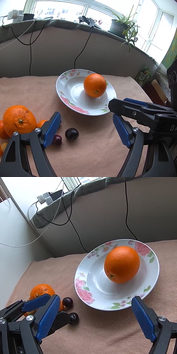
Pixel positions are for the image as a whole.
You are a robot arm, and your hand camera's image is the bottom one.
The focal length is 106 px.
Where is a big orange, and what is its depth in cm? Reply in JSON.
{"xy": [122, 264], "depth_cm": 16.5}
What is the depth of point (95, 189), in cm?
28.9
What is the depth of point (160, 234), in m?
0.351
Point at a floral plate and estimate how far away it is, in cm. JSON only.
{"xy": [154, 269], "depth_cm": 17.0}
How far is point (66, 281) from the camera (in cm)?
28.9
